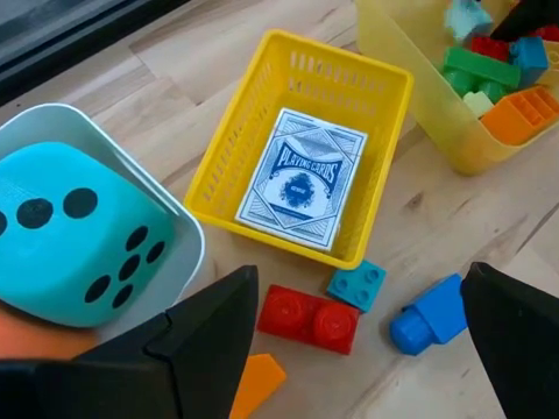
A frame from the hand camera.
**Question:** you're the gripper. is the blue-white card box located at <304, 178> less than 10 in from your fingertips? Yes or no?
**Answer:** yes

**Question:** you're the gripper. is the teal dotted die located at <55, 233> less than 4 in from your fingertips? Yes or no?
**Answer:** no

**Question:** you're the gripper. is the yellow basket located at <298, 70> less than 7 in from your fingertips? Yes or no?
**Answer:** no

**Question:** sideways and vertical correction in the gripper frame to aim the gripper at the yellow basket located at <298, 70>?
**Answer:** 1.3 in left, 2.3 in up

